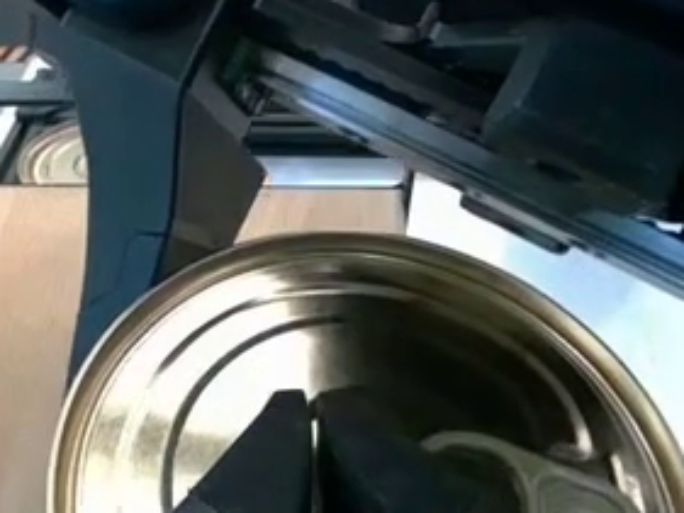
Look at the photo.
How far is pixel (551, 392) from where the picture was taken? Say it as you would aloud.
twelve centimetres
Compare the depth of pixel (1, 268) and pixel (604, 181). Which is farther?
pixel (1, 268)
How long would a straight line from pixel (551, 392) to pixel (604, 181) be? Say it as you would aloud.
three centimetres
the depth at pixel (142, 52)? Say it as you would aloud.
eleven centimetres
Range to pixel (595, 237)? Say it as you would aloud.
twelve centimetres
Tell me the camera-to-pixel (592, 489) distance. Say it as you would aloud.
eleven centimetres
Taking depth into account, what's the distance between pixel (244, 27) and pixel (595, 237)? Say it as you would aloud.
six centimetres
